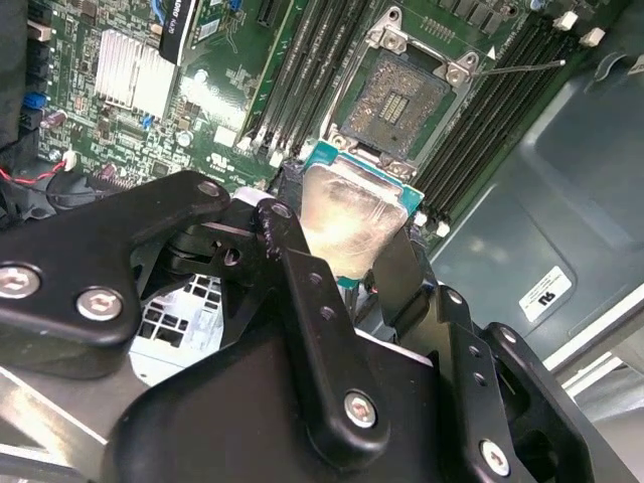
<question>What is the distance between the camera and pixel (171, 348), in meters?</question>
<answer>0.293 m</answer>
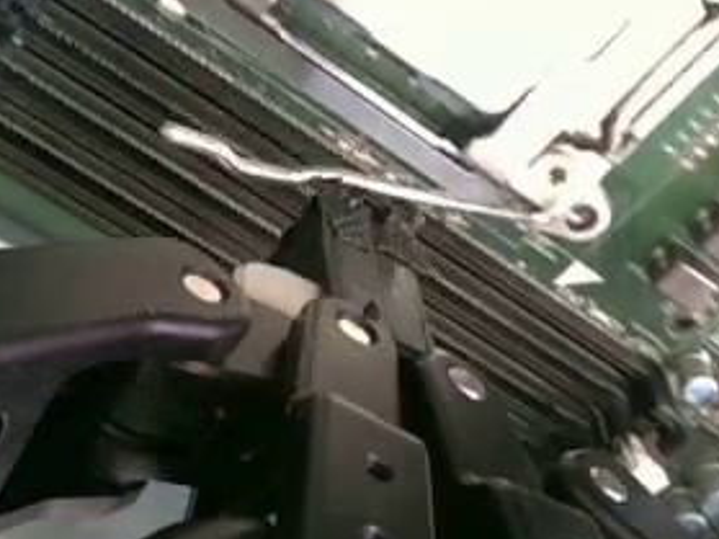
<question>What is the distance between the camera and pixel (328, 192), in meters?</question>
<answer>0.153 m</answer>
